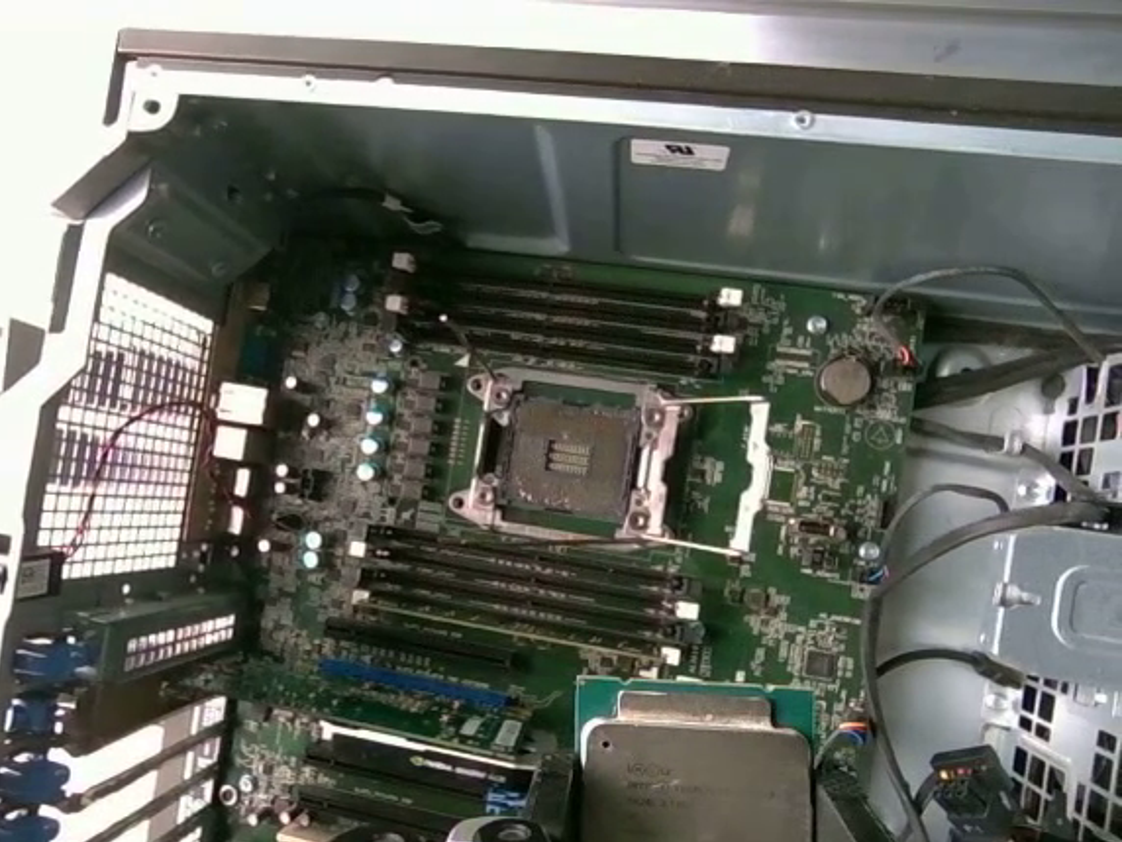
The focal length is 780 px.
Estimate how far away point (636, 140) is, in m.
0.235
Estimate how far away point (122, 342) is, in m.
0.283
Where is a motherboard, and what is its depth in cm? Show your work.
Pixel: (548, 472)
Edges: (253, 550), (860, 609)
Size in pixels = √((860 - 253)² + (609 - 550)²) = 610 px
Real size ≈ 26.9 cm
Distance from the camera = focal length · real size / size in pixels = 780 · 26.9 / 610 = 34.4 cm
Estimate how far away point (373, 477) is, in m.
0.360
